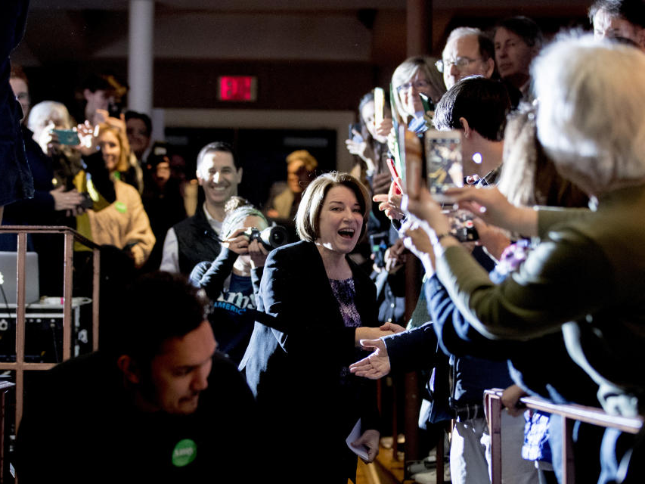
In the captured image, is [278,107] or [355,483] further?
[278,107]

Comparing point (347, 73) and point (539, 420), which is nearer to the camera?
point (539, 420)

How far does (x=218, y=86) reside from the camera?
9342 mm

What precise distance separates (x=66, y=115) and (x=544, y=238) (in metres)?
3.71

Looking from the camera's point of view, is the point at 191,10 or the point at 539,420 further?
the point at 191,10

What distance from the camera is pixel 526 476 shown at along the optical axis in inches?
99.3

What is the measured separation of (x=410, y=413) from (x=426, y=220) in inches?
102

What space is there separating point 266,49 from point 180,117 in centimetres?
123

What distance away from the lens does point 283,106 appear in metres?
9.37

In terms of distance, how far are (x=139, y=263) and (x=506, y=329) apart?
3340mm

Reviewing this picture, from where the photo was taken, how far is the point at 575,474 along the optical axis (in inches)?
66.9

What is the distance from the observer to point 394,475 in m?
4.18

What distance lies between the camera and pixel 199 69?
30.6ft

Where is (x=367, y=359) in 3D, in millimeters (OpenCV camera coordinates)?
(138, 363, 2549)

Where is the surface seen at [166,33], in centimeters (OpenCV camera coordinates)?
(-173, -231, 921)

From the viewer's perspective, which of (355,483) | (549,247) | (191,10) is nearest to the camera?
(549,247)

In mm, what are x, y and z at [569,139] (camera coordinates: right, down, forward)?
(439, -182, 1464)

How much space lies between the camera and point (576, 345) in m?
1.52

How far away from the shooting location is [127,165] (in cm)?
497

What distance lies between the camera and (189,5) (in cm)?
843

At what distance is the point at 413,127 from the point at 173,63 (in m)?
6.95

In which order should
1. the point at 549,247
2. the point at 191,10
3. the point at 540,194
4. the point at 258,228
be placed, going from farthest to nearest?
the point at 191,10, the point at 258,228, the point at 540,194, the point at 549,247

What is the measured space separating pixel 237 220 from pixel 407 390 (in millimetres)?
1257
